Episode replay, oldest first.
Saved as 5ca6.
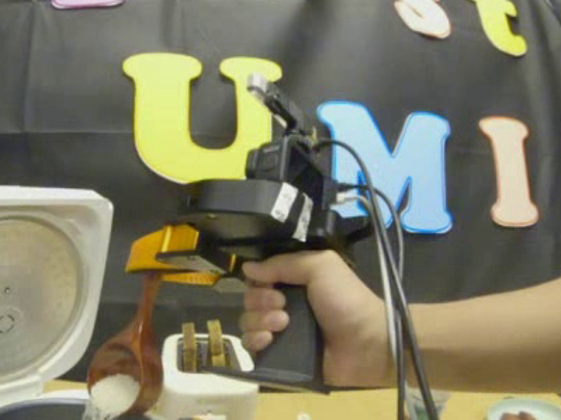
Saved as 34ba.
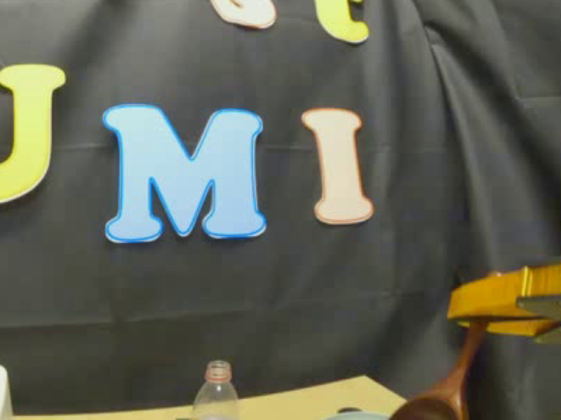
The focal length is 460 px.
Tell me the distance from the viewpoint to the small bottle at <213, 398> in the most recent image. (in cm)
about 54.9 cm

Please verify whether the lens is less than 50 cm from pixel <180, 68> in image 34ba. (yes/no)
no

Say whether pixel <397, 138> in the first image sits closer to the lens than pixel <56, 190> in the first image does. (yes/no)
no

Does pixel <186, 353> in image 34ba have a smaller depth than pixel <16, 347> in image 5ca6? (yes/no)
no

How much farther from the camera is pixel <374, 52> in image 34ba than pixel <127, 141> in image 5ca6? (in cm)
20.3 cm

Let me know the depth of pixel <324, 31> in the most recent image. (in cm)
about 110.2 cm

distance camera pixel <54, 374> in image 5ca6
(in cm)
about 46.7 cm

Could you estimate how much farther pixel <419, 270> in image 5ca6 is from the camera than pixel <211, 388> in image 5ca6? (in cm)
about 52.1 cm

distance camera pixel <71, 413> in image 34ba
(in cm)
about 80.5 cm

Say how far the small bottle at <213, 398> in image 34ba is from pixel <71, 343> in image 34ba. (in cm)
about 43.5 cm

